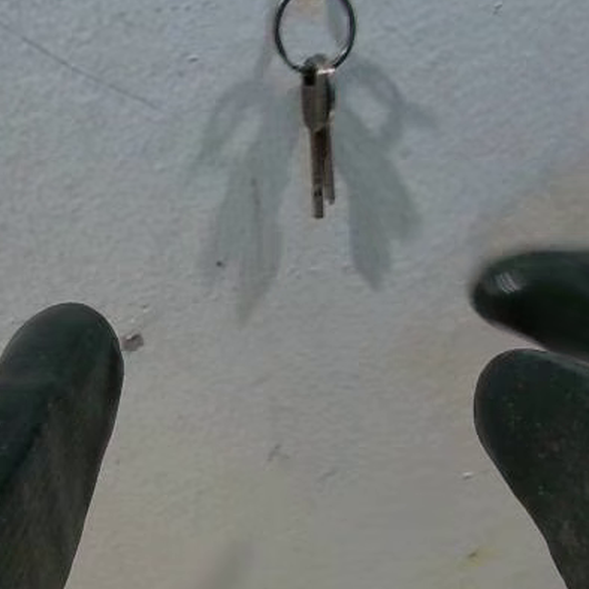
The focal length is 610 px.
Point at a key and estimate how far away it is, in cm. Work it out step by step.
Location: (317, 72)
Edges: (318, 56), (318, 219)
Size in pixels = 219 - 56 = 163 px
Actual size ≈ 5.3 cm
Depth = focal length × actual size / size in pixels = 610 × 5.3 / 163 = 19.8 cm
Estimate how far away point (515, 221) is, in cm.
23.4
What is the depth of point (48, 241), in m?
0.19
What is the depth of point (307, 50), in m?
0.19
